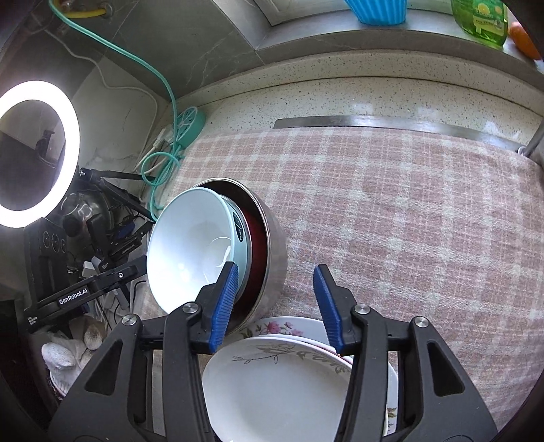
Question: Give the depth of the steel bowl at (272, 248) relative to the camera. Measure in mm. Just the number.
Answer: 142

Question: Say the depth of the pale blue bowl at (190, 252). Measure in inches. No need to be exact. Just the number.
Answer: 7

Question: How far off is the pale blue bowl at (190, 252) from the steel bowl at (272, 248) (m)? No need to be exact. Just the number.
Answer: 0.09

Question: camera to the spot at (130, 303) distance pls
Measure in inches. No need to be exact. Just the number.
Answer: 15

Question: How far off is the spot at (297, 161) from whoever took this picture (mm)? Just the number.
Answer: 240

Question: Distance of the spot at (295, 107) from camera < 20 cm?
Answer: No.

